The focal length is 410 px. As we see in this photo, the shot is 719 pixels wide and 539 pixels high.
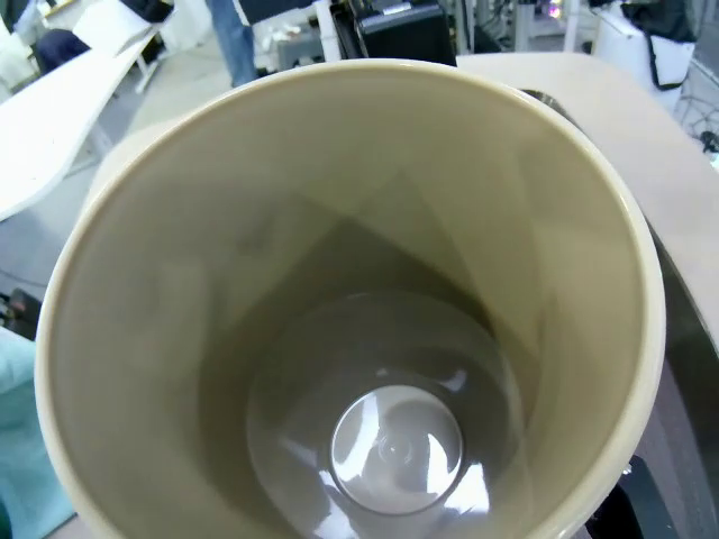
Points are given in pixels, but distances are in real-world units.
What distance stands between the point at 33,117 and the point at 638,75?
222.9cm

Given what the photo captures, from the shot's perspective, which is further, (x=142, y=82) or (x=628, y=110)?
(x=142, y=82)

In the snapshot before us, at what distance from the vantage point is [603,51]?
58.27 inches

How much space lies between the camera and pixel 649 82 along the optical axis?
1.45 metres

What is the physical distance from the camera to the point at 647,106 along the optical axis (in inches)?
12.52

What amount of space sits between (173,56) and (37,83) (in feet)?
8.28

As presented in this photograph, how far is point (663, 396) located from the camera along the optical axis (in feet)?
0.56

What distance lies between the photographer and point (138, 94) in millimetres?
2463

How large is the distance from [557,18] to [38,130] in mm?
2921

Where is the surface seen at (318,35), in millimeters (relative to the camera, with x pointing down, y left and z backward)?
(-1039, 176, -1553)

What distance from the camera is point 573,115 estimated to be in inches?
12.46

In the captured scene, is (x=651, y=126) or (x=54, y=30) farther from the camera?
(x=54, y=30)

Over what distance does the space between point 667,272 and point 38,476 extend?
41.2 cm

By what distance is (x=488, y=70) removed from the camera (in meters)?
0.37

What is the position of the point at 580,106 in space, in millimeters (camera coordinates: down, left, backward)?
(-160, -209, -324)

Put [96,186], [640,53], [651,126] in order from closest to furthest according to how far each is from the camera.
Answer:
[651,126] < [96,186] < [640,53]

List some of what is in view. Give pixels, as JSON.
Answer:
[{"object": "brown cup", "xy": [361, 337]}]

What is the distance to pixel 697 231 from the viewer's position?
0.749ft
